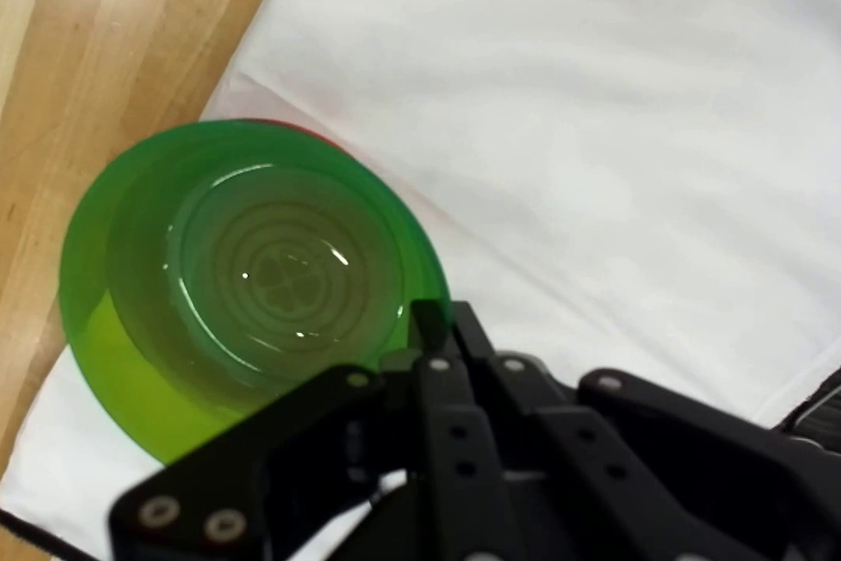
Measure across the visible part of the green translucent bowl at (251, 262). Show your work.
Physical span: about 11.9 cm
Opposite edges: (69, 342), (391, 192)
Span in the image = sqrt((391 - 69)^2 + (342 - 192)^2) = 355 px
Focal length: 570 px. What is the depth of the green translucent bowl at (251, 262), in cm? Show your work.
Depth = focal length * physical span / span in the image = 570 * 11.9 / 355 = 19.1 cm
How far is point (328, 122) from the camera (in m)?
0.253
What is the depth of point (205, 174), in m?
0.190
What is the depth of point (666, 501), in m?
0.079
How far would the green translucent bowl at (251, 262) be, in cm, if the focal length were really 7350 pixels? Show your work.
Depth = focal length * physical span / span in the image = 7350 * 11.9 / 355 = 246.4 cm
